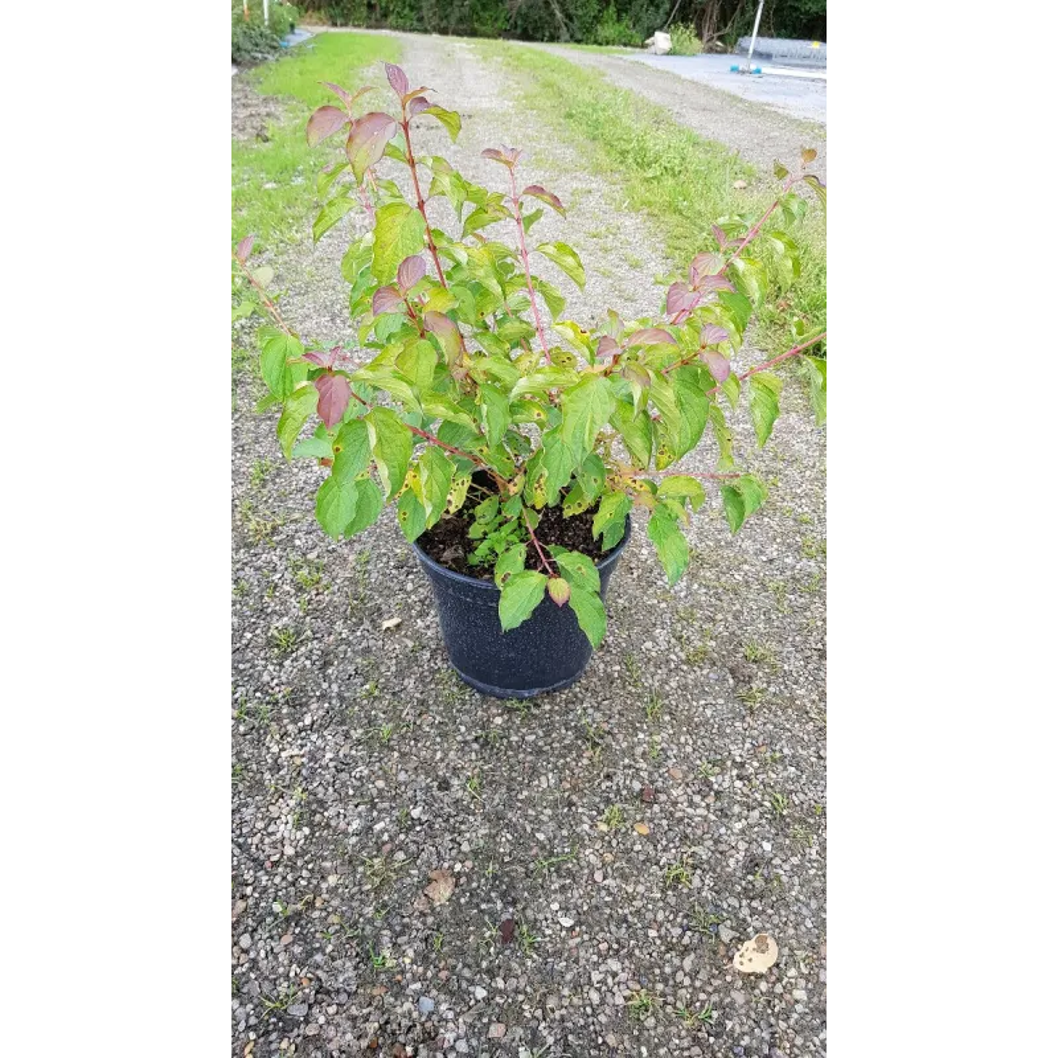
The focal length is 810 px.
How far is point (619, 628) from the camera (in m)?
1.41
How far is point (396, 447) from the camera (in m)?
0.75
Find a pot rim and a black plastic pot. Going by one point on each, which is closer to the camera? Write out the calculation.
Pot rim: pixel (491, 583), depth ≈ 104.7 cm
Black plastic pot: pixel (517, 648), depth ≈ 117.3 cm
Comparison: 104.7 < 117.3
Closer to the camera: pot rim
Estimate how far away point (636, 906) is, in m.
1.07
